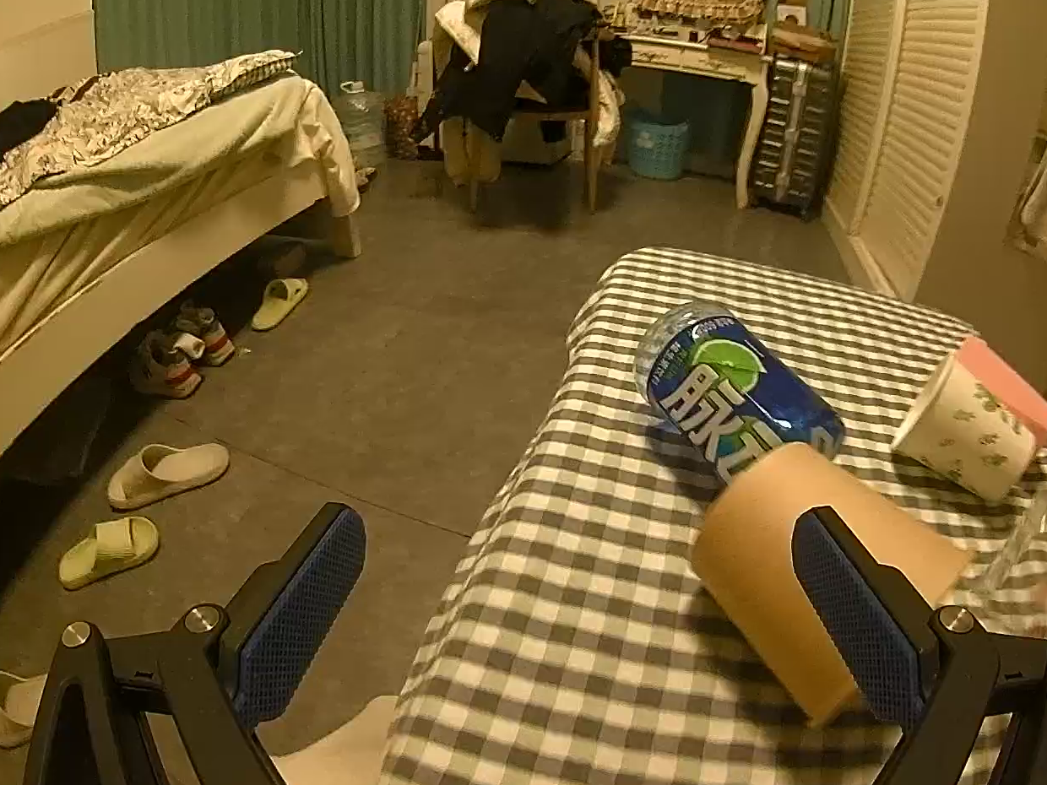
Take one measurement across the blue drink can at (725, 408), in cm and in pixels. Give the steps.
True size: about 6.0 cm
Edges: (692, 444), (775, 356)
Apparent size = sqrt((775 - 692)^2 + (444 - 356)^2) = 121 px
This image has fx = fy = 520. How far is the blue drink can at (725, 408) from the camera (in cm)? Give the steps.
Depth = focal length * true size / apparent size = 520 * 6.0 / 121 = 25.8 cm
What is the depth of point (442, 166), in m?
2.394
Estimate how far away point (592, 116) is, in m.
1.703
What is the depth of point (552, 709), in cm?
16.4
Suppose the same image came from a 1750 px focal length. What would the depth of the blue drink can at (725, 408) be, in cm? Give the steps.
Depth = focal length * true size / apparent size = 1750 * 6.0 / 121 = 86.8 cm
